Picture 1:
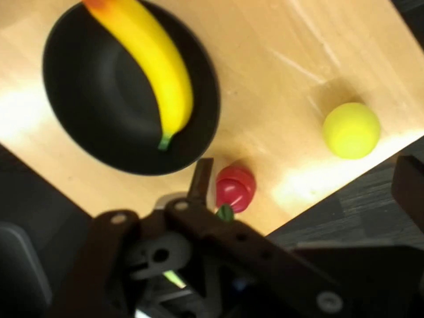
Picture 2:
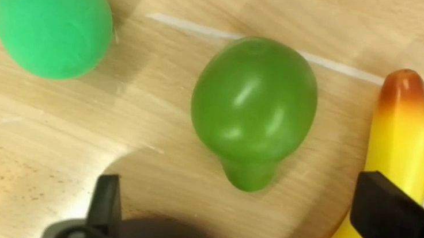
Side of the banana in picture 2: right.
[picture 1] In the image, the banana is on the left.
